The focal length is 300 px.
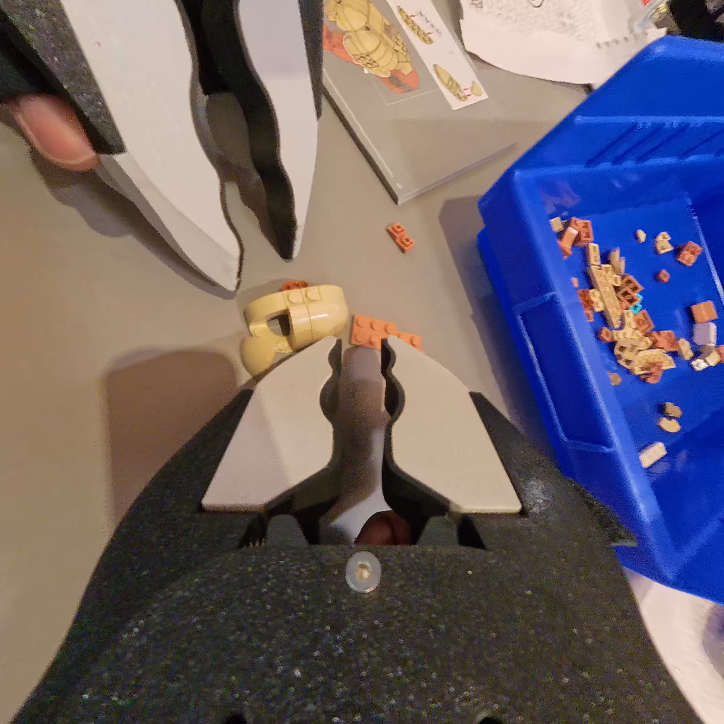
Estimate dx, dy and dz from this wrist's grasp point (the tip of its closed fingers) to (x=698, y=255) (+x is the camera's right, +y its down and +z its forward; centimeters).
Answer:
(30.9, -8.8, 13.5)

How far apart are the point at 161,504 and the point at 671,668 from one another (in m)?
0.243

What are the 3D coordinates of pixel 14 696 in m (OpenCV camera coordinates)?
(-0.113, 0.108, 0.098)

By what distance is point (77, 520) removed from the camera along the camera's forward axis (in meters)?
0.111

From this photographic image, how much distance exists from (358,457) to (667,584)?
146 mm

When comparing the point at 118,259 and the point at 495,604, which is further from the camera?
the point at 118,259

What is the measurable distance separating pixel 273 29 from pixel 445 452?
0.140 m

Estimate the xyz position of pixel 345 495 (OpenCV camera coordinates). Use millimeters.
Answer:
(-8, 64, 145)

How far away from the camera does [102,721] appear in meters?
0.036

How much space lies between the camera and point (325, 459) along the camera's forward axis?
0.239 ft

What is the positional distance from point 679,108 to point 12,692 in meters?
0.346

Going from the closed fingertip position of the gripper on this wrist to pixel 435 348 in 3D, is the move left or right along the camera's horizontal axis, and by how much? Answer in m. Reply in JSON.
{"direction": "right", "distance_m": 0.043}

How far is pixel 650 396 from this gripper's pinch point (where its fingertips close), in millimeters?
236

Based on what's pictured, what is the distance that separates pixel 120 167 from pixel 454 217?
174mm

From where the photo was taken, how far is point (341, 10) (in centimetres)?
18.6

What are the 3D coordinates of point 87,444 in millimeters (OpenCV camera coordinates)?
(-104, 31, 116)

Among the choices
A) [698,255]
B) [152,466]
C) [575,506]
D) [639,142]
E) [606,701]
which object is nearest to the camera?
[606,701]

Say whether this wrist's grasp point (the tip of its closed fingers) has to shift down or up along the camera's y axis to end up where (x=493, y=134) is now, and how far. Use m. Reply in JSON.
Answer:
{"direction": "up", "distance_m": 0.153}

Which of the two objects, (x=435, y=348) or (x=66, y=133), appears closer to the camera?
(x=66, y=133)

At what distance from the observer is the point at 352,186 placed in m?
0.174

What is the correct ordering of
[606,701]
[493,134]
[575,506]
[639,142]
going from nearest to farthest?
1. [606,701]
2. [575,506]
3. [639,142]
4. [493,134]

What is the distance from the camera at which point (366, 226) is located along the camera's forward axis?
6.80 inches

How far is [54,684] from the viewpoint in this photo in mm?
41

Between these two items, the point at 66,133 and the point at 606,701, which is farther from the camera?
the point at 66,133

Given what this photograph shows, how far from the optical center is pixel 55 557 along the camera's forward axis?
0.107m

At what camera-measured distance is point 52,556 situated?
10.7 centimetres

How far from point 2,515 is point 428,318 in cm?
19.5
